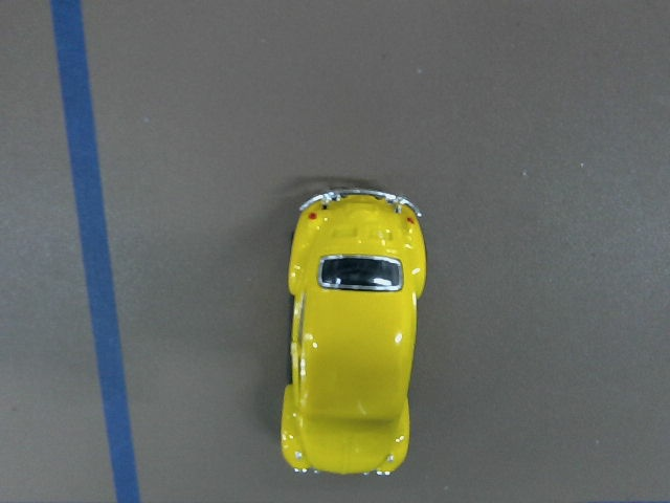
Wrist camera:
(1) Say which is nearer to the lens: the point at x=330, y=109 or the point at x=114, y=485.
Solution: The point at x=330, y=109 sits closer.
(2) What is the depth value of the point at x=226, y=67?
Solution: That's 6.5 inches.
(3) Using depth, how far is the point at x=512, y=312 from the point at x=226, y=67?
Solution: The distance is about 5.5 inches.
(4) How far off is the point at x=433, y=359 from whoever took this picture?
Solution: The camera is 7.6 inches from the point at x=433, y=359.
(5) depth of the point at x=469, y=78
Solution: It's about 6.5 inches away.
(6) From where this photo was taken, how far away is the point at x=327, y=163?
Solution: The point at x=327, y=163 sits about 6.8 inches away.
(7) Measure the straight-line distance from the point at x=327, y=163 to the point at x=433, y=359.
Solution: Close to 3.5 inches.
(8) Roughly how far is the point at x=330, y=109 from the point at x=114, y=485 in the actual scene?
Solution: Best guess: 7.1 inches.
